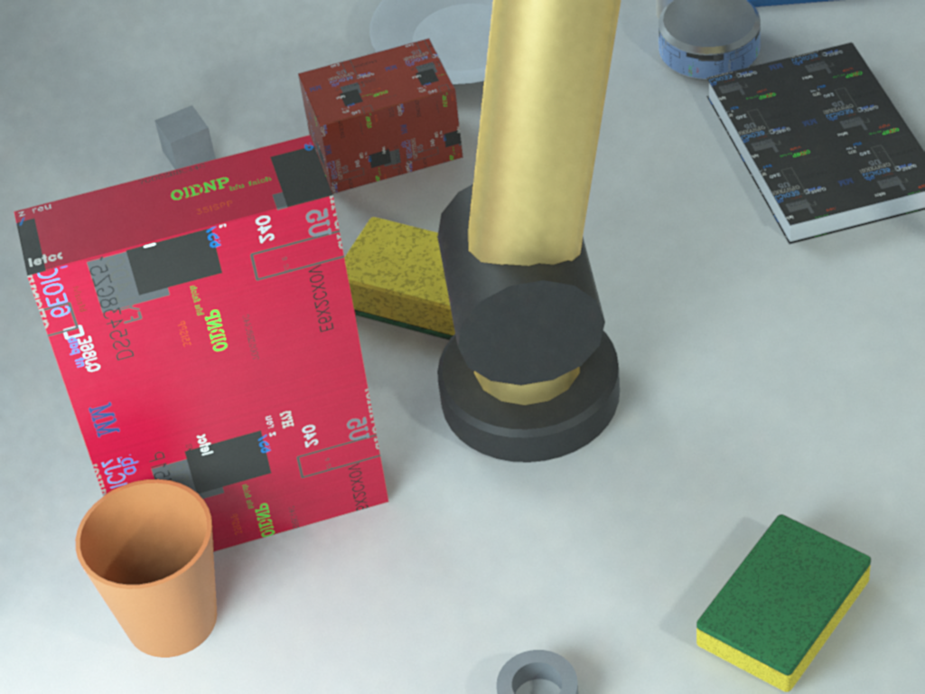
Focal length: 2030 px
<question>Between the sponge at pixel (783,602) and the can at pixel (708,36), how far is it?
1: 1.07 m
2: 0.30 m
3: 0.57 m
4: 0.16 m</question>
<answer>3</answer>
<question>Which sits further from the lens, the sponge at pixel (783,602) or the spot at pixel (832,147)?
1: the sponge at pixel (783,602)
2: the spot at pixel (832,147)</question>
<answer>2</answer>
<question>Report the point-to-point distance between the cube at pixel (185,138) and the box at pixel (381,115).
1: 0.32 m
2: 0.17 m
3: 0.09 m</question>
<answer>2</answer>
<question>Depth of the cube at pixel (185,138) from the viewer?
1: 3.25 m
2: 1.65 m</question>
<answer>2</answer>
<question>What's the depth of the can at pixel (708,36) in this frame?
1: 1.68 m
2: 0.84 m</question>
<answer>1</answer>
